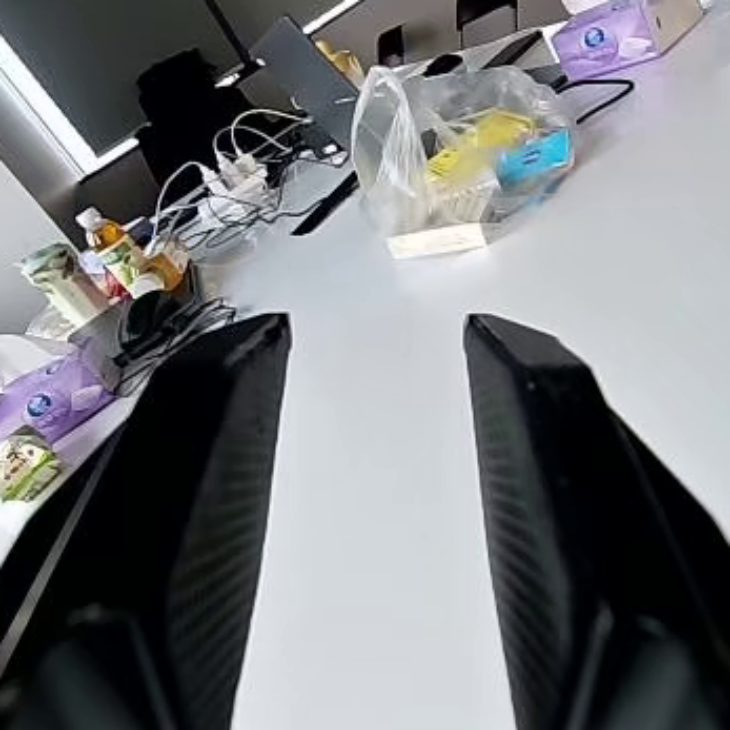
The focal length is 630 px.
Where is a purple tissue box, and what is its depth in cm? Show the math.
Position in the image: (632, 28)
Edges: (615, 0), (644, 59)
Size in the image = sqrt((644 - 615)^2 + (59 - 0)^2) = 66 px
Physical size ≈ 6.9 cm
Depth = focal length * physical size / size in the image = 630 * 6.9 / 66 = 65.9 cm
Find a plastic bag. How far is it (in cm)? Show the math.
Position in the image: (459, 148)
Edges: (354, 152), (573, 152)
Size in the image = 573 - 354 = 219 px
Physical size ≈ 18.7 cm
Depth = focal length * physical size / size in the image = 630 * 18.7 / 219 = 53.8 cm
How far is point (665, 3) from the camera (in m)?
0.664
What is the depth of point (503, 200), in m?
0.530
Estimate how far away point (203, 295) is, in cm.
87.4
